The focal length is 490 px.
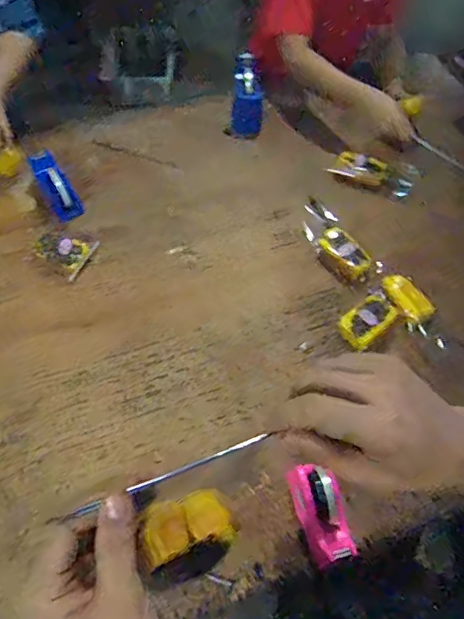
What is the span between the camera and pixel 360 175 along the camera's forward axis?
123.2cm

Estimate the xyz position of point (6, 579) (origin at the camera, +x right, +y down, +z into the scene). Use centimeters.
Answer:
(-37.7, 45.1, 81.8)

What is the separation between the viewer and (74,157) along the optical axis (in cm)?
119.6

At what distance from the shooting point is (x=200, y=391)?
0.951 meters

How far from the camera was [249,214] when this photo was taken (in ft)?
4.077

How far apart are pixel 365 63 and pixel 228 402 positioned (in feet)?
2.869

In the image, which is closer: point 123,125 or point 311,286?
point 311,286

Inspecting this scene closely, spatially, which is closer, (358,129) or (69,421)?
(69,421)

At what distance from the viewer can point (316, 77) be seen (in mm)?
1261

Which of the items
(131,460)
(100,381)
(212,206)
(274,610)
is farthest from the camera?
(212,206)

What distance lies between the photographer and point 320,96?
50.78 inches

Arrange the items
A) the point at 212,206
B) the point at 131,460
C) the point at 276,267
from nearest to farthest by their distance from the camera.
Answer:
the point at 131,460
the point at 276,267
the point at 212,206

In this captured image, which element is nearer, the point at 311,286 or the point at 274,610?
the point at 274,610

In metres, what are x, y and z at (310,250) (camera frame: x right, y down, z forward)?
(0.182, -0.135, 1.129)

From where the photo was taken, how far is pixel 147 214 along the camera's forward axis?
123.7 cm

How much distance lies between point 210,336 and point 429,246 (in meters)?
0.623

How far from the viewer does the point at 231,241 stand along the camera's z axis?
1.195 m

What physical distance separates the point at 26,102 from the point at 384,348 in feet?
3.221

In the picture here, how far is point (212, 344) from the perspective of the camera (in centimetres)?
101.1

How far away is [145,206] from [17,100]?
14.55 inches

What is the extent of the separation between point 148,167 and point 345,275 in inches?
22.43

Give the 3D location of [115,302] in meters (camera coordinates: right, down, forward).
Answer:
(-0.260, -0.016, 1.087)

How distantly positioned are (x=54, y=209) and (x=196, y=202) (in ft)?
1.145
